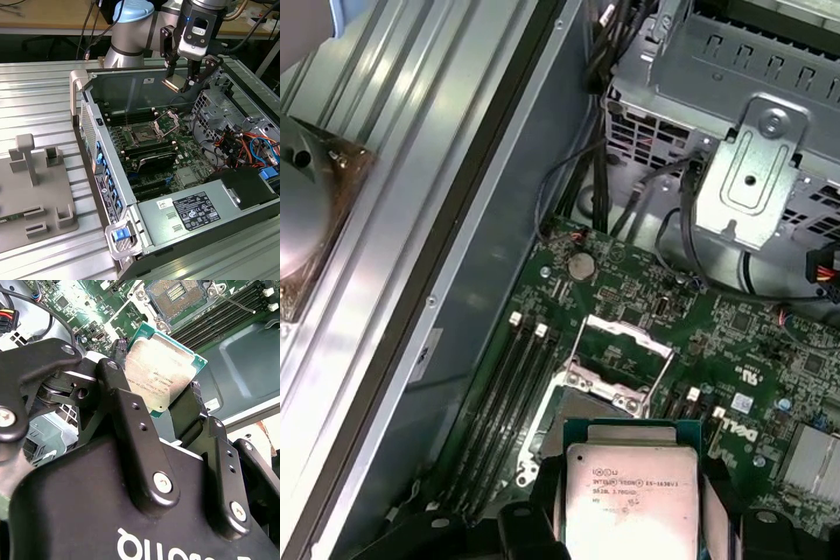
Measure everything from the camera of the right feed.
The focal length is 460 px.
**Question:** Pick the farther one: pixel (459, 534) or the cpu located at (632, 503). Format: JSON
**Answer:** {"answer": "cpu located at (632, 503)"}

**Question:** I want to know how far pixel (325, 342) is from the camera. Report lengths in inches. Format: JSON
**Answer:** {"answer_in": 15.1}

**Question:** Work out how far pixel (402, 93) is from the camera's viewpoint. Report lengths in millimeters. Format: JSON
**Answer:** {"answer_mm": 402}

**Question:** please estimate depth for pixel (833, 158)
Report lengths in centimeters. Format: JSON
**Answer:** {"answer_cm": 25.7}

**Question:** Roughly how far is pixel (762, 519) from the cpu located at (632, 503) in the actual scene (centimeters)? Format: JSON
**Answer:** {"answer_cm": 4.6}

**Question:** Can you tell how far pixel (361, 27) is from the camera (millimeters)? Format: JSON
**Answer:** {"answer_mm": 418}

